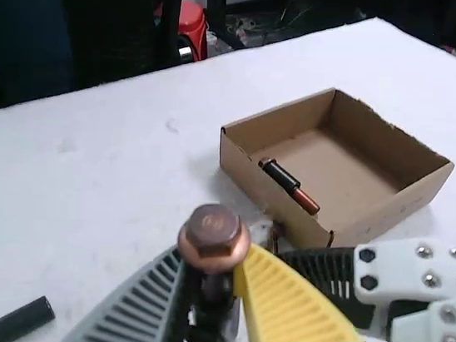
The z-distance from the camera to the copper-coloured hex-head bolt at (213, 239) is 4.3 inches.
The distance from the camera to the cardboard box at (369, 174) is 18.5 inches.
The real width of the cardboard box at (369, 174) is roughly 7.5 inches.
